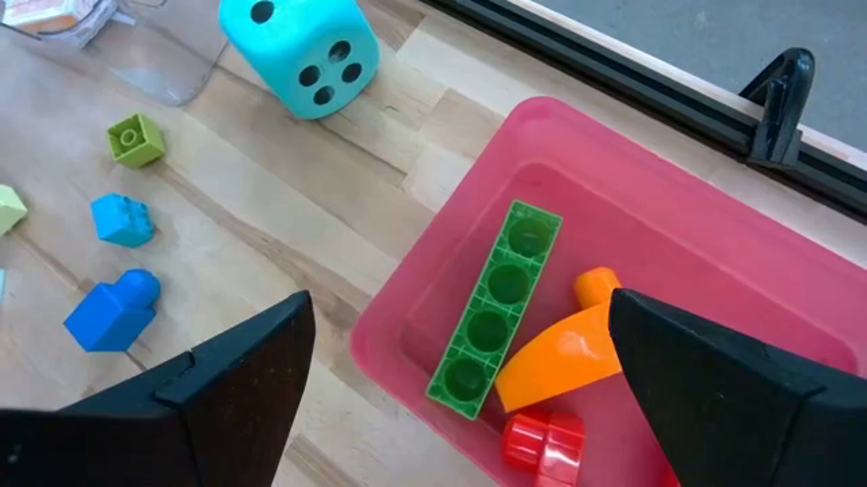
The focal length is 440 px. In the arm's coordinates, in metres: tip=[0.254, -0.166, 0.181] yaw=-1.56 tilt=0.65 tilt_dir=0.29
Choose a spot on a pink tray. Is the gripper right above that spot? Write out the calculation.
Pink tray: at (449, 292)
Spot straight below the gripper: (503, 340)
Error right in the picture ≈ -0.038 m
Error up in the picture ≈ 0.034 m
Picture right, in the arm's axes = (cos(yaw), sin(yaw)) = (cos(-1.56), sin(-1.56)) = (0.011, -1.000)
Picture up, in the arm's axes = (-sin(yaw), cos(yaw)) = (1.000, 0.011)
Move = error right · picture right + error up · picture up = -0.038 · (0.011, -1.000) + 0.034 · (1.000, 0.011) = (0.034, 0.038) m
New position = tip + move = (0.254, -0.166) + (0.034, 0.038) = (0.288, -0.128) m
Length of the move = √(0.034² + 0.038²) = 0.051 m
Lined up (within 0.02 m)? 0.051 ≥ 0.02, so no
